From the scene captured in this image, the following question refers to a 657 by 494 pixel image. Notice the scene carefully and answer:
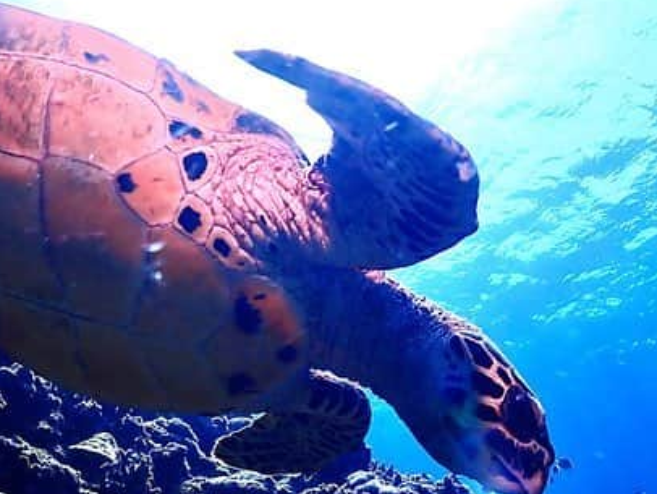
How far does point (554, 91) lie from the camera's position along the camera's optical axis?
22747mm

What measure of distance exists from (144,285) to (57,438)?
13.1 ft

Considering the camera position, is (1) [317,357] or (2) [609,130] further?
(2) [609,130]

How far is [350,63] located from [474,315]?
21.0 metres

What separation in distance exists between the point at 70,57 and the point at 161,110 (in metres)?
0.60

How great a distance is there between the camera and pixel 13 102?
4.49 meters

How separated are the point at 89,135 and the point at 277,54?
1.18 m

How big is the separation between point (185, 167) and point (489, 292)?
34.5 m

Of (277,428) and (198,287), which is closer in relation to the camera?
(198,287)

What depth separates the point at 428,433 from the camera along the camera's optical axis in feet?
13.4

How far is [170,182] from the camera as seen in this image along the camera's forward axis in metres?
4.26

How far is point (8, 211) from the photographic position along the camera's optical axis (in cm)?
434

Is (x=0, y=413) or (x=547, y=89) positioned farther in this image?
(x=547, y=89)

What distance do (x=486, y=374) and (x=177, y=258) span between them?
67.3 inches

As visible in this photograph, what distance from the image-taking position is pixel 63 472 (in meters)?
6.40

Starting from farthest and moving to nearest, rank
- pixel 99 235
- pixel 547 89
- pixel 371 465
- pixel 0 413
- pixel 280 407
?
pixel 547 89 > pixel 371 465 > pixel 0 413 > pixel 280 407 > pixel 99 235

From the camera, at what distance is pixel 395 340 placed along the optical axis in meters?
4.32

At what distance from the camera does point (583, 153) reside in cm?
2580

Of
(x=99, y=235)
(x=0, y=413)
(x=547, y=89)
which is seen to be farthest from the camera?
(x=547, y=89)

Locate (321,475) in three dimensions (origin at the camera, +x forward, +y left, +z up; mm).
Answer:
(9287, 63, -2771)

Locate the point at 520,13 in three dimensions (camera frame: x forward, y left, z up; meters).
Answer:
(20.46, -5.17, 6.20)

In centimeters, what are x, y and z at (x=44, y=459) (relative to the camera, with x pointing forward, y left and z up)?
(645, 224, -171)

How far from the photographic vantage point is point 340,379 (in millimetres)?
5143
